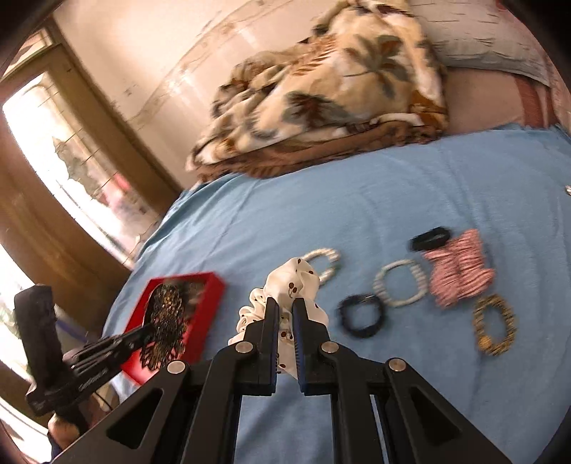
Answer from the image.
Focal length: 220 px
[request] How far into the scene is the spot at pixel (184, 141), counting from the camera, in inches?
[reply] Close to 41.5 in.
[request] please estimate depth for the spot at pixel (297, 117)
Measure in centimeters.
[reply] 41.6 cm, roughly.
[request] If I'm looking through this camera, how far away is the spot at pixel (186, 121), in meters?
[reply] 0.937 m from the camera.
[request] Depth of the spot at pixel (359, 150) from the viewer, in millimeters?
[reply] 448 mm from the camera.
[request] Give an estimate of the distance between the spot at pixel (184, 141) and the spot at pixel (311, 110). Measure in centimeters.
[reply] Around 95.2 cm.
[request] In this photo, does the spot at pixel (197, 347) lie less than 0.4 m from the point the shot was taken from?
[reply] yes
